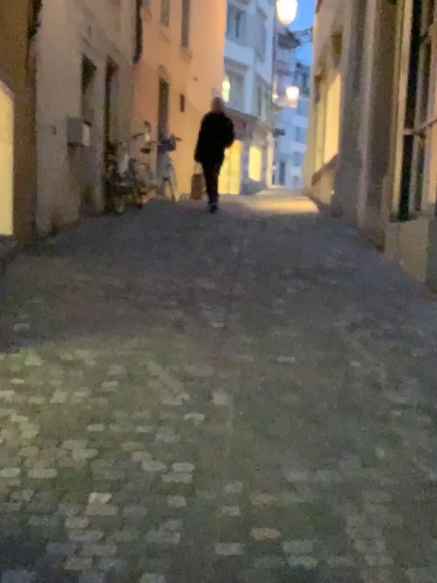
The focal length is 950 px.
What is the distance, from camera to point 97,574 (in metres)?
2.49

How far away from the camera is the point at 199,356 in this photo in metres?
4.90

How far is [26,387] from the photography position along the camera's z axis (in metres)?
4.28

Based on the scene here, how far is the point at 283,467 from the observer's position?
132 inches

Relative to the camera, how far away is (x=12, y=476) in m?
3.19

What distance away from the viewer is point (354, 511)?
2939mm

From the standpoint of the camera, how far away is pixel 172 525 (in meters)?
2.83

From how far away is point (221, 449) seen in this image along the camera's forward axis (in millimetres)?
3521
